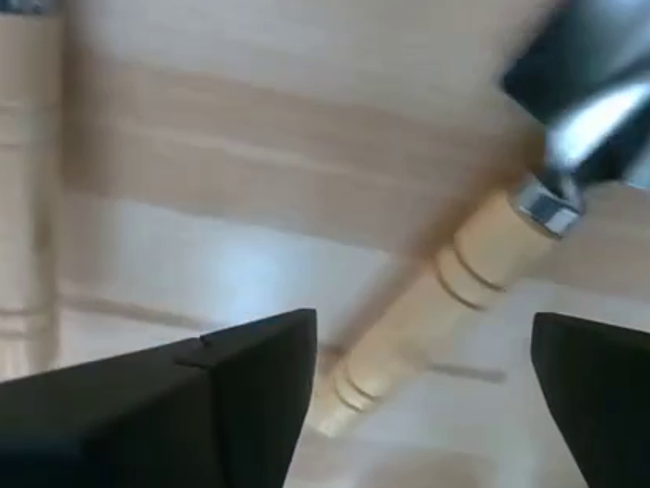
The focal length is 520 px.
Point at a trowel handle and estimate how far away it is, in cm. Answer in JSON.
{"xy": [498, 243], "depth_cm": 11.2}
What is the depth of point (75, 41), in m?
0.102
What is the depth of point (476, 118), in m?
0.107
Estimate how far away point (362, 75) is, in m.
0.103
